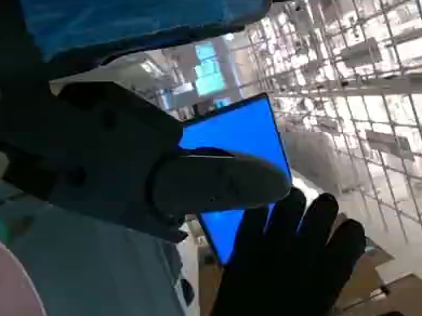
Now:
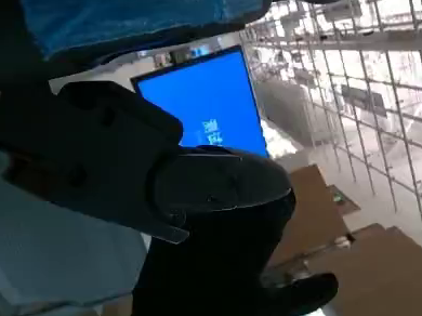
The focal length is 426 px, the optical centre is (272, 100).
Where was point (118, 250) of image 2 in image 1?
[150, 306]
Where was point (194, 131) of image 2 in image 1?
hidden
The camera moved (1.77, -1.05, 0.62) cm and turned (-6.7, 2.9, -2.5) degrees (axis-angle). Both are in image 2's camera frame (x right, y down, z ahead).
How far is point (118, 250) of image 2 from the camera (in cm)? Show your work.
Same point in image 1: (150, 306)
Lens distortion: small
With the camera's turn undone = (150, 306) rotated by (6.7, -2.9, 2.5) degrees = (125, 245)
Disparity in x = 125 − 118 = 7 px, too small to triangulate
Depth ≈ 115.5 cm
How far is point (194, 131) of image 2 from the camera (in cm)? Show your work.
Same point in image 1: hidden, so can't triangulate
Depth ≈ 137.5 cm
